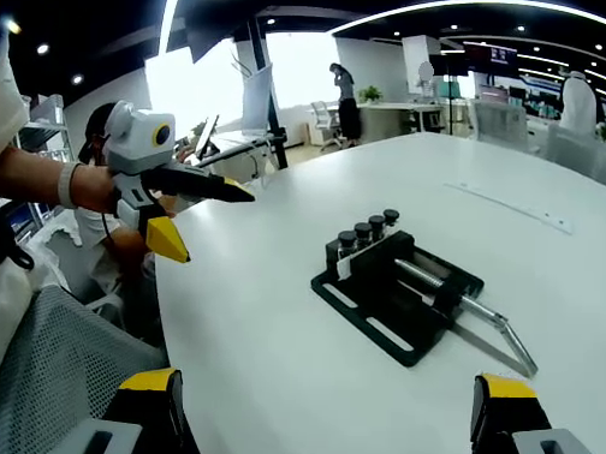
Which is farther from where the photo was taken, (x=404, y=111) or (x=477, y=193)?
(x=404, y=111)

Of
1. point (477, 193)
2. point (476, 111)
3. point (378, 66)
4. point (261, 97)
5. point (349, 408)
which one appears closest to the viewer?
point (349, 408)

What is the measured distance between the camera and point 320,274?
29.4 cm

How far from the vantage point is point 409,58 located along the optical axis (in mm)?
4702

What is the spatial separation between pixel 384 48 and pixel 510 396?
6.862m

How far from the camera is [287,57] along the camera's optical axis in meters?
4.257

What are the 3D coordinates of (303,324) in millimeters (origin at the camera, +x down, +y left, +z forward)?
(97, 0, 238)

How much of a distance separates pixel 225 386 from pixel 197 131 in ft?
11.222

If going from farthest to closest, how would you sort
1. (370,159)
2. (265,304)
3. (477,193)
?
(370,159), (477,193), (265,304)

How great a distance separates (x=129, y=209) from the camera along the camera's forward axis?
190 mm

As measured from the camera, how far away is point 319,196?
526 millimetres

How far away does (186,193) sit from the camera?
0.299 meters

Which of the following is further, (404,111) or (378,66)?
(378,66)

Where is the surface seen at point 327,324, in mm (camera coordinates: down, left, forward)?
(95, -23, 232)

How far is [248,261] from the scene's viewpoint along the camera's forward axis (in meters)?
0.360

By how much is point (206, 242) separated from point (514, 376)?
485 millimetres

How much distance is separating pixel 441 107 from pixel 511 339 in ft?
14.840

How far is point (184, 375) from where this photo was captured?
20.2 centimetres

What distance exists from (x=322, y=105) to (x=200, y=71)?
2427 millimetres

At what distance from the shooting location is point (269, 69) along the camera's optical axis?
72.1cm

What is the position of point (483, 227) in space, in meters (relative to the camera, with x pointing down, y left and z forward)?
(-0.006, -0.278, 0.322)

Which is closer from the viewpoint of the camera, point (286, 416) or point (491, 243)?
point (286, 416)

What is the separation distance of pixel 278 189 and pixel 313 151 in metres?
4.222
